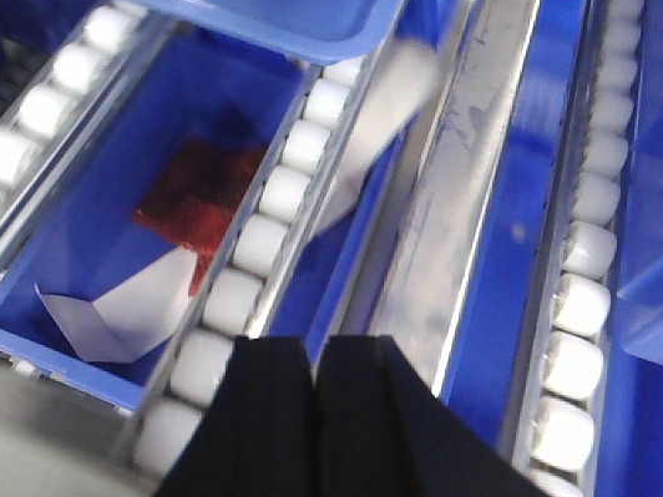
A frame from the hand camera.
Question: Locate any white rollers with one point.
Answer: (x=286, y=189)

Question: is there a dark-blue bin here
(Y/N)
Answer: Y

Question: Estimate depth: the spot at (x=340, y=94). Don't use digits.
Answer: Thirty-eight centimetres

